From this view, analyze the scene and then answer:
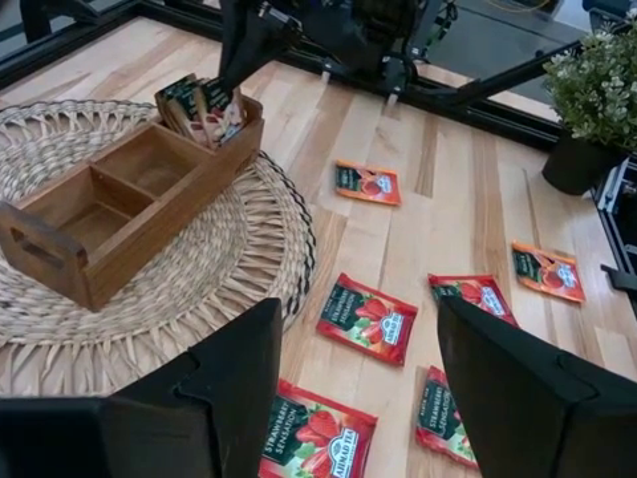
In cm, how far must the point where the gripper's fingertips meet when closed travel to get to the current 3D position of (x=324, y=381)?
22.7

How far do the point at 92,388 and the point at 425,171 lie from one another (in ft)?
1.436

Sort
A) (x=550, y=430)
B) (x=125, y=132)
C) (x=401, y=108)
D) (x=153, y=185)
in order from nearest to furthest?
(x=550, y=430) < (x=153, y=185) < (x=125, y=132) < (x=401, y=108)

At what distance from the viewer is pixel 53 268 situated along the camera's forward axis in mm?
290

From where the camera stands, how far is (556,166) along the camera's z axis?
0.601 meters

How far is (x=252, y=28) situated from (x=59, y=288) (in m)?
0.264

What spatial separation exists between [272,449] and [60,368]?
5.84 inches

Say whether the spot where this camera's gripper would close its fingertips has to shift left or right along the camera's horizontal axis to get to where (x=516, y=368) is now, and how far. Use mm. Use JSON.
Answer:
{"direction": "right", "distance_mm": 21}

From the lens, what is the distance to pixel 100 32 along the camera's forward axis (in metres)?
0.595

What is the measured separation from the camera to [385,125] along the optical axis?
0.616m

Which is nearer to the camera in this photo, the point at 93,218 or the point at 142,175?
the point at 93,218

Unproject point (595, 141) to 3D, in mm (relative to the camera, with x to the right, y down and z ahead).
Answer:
(349, -123, 535)

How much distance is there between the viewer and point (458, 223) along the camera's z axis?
0.493 m

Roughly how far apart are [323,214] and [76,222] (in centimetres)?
22.5

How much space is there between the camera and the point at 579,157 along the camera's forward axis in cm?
56.7

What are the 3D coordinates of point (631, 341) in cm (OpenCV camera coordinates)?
(31.3, 10.3, 42.3)

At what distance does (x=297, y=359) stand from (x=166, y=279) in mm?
123

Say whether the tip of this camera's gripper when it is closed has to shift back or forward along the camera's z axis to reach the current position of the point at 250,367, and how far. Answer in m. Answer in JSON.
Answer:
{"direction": "back", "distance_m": 0.034}

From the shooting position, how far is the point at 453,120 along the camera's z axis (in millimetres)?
680

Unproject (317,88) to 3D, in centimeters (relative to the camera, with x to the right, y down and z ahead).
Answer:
(-0.1, -22.5, 64.4)

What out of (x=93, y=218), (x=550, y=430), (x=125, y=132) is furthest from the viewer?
(x=125, y=132)

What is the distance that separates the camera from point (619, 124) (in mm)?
495

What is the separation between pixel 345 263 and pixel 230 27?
23.5 centimetres

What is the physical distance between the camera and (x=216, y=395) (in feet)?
0.201

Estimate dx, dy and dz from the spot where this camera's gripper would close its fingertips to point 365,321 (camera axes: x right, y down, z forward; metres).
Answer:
(0.028, 0.050, 0.252)
